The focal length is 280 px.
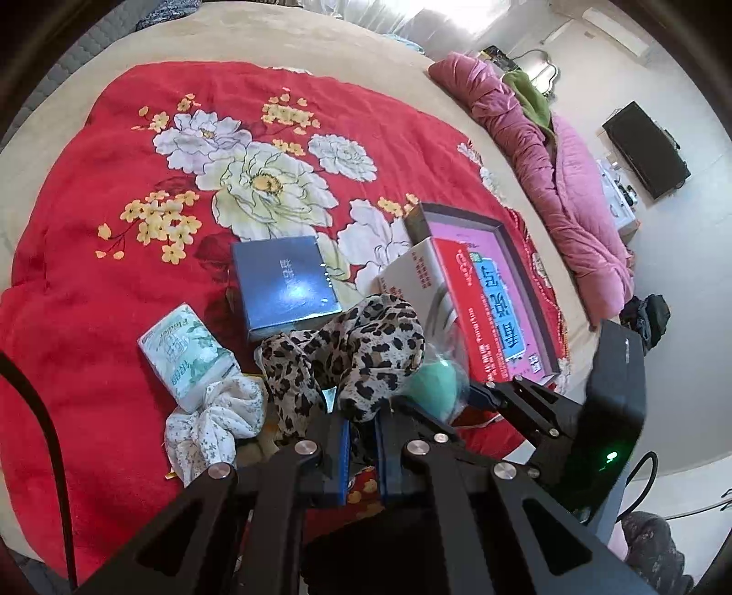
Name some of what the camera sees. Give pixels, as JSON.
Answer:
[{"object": "green cloth", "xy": [530, 98]}, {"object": "bed", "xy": [343, 51]}]

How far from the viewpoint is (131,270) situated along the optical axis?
0.618 feet

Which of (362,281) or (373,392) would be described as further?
(362,281)

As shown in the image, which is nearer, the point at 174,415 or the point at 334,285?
the point at 174,415

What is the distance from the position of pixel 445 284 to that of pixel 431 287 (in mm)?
14

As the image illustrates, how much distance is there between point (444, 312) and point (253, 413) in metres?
0.174

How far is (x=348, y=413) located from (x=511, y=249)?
0.490 meters

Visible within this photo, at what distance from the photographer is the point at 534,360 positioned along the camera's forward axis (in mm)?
415

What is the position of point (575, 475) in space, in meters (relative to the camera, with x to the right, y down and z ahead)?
(0.090, 0.066, 0.080)

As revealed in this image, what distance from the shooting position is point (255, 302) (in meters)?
0.186

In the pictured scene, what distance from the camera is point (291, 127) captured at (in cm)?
34.8

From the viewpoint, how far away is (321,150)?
0.356 meters

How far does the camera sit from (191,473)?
0.418 feet

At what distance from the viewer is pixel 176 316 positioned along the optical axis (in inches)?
7.34

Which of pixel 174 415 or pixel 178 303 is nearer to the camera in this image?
pixel 174 415

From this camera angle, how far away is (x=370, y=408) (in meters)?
0.100

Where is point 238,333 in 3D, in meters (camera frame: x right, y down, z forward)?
(-0.112, 0.012, 0.233)

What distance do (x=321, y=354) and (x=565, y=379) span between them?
1.852ft
